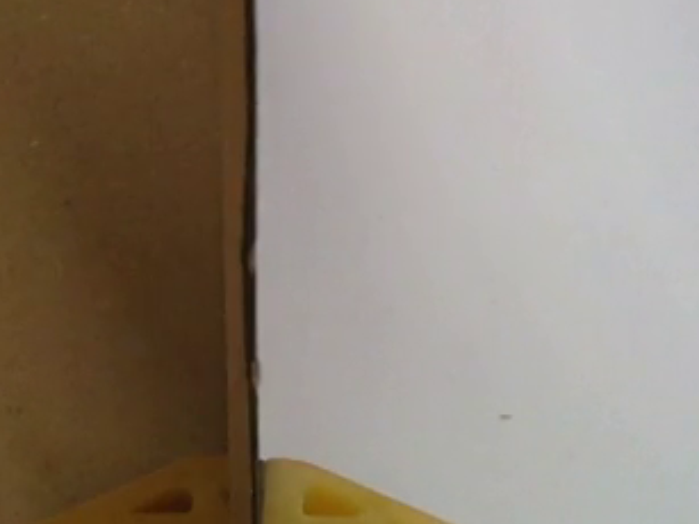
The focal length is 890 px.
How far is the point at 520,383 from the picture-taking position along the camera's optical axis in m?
0.317

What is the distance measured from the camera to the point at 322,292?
262mm

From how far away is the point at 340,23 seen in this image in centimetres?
27.8

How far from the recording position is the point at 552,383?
1.078ft

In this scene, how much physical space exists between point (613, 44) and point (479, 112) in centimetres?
9.8

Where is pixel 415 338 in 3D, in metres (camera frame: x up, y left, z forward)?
(-0.023, -0.020, 0.286)

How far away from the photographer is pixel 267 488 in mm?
85

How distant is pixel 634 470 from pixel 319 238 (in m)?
0.169

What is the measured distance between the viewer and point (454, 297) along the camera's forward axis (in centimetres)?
29.9

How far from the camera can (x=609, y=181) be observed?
366 mm

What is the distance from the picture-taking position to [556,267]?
0.337 m

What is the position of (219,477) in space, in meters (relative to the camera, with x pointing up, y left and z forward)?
(-0.021, 0.013, 0.088)

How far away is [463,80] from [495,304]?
0.078 m

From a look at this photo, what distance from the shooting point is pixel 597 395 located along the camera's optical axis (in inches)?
13.57

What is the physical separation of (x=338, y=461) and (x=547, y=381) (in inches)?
3.91

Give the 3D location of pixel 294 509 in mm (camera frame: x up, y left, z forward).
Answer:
(-22, 5, 82)
